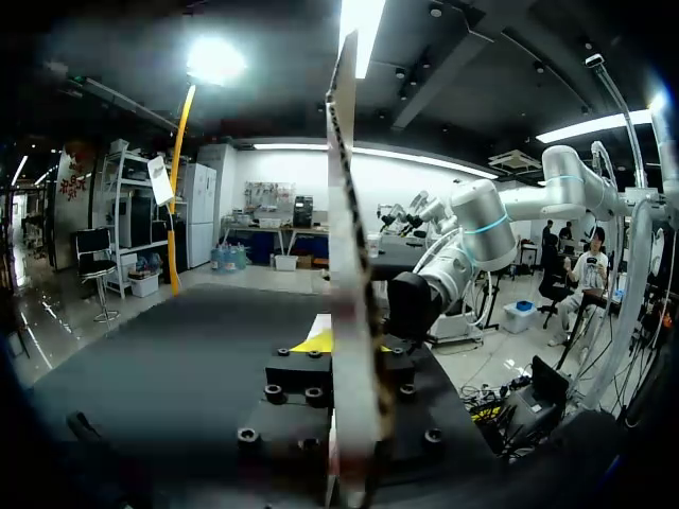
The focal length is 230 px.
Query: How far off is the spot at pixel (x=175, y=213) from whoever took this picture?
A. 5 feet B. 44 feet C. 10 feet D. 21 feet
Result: C
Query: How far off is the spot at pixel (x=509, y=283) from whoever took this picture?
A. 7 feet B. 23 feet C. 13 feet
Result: C
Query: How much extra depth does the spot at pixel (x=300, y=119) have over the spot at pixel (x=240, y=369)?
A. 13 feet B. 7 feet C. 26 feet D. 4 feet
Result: A
